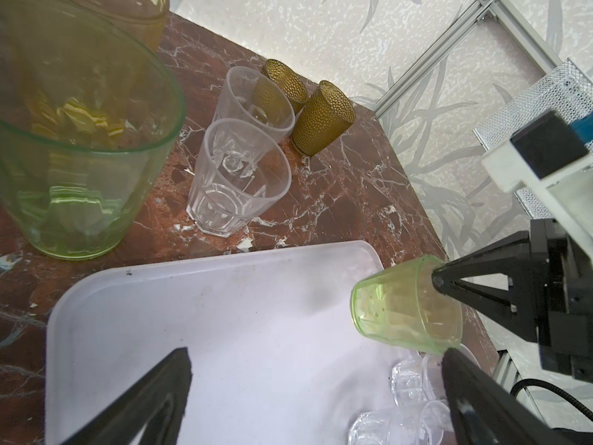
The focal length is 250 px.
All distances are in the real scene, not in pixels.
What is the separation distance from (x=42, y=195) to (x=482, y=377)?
0.19 metres

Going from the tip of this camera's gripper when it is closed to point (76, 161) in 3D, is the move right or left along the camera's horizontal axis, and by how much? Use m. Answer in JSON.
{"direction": "left", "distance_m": 0.096}

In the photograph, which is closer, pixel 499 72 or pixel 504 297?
pixel 504 297

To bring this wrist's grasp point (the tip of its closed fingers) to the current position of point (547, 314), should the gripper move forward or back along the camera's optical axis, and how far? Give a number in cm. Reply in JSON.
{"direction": "forward", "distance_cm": 4.8}

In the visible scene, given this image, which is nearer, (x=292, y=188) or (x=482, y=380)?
(x=482, y=380)

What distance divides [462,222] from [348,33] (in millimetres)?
533

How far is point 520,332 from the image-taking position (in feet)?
0.57

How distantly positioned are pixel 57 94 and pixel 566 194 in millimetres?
304

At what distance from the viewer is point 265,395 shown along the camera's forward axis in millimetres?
232

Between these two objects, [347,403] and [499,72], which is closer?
[347,403]

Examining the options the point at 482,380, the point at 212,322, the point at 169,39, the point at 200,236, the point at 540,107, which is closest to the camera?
the point at 482,380

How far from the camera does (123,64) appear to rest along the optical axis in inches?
5.90

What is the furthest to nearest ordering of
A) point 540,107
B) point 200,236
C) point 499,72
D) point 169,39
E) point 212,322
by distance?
point 499,72
point 540,107
point 169,39
point 200,236
point 212,322

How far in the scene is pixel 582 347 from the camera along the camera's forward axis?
0.425 ft

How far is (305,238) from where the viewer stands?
0.35 m

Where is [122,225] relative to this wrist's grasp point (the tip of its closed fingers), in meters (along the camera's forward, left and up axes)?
(0.087, 0.127, 0.048)

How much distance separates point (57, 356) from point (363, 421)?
0.889ft

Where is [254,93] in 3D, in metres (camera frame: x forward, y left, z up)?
(0.317, 0.050, 0.150)

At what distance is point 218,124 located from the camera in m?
0.22

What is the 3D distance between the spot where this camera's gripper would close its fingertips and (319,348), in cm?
20.8

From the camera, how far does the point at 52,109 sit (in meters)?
0.16

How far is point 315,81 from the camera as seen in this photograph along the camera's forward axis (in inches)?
25.36

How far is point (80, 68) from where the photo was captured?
149 millimetres

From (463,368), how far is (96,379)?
21.8 cm

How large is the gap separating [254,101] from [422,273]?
0.27 m

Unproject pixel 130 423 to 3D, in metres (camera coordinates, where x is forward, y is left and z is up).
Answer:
(0.068, 0.042, -0.048)

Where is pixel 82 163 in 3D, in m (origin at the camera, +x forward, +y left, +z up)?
(0.109, 0.086, 0.022)
